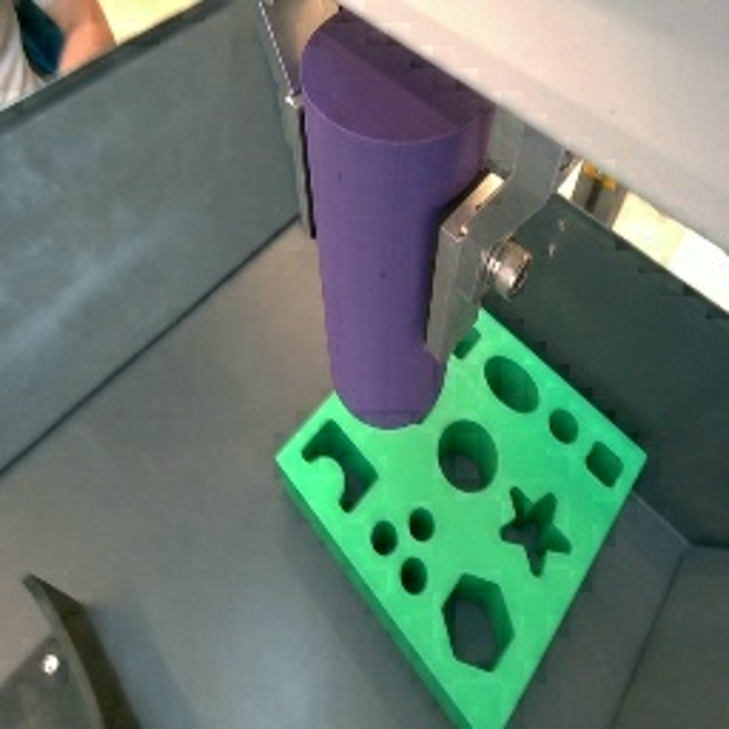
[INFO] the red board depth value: no red board in this image
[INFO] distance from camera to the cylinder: 12.4 cm
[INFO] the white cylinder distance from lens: not found
